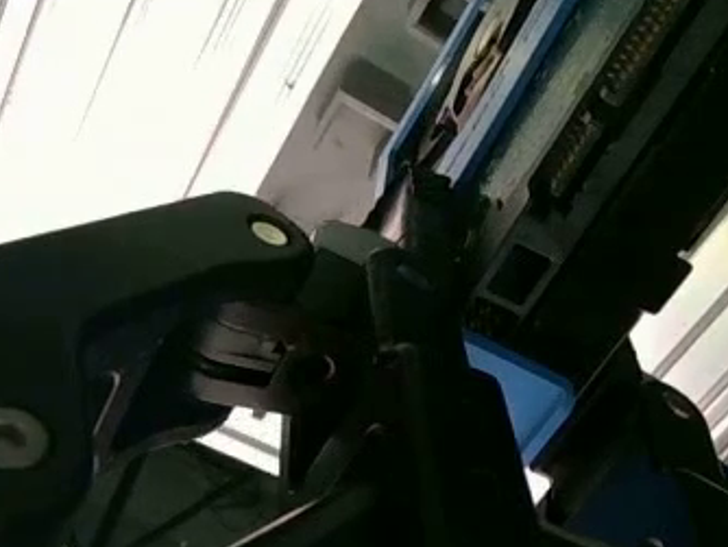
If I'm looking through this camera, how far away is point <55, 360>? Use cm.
Estimated at 8.0 centimetres.
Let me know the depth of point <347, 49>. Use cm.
44.1 centimetres or so.
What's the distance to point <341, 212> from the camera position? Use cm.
The depth is 48.1 centimetres.
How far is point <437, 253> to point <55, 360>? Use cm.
About 6.2 centimetres apart.
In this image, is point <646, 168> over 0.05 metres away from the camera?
yes
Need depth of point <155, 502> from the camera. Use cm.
The depth is 166.2 centimetres.
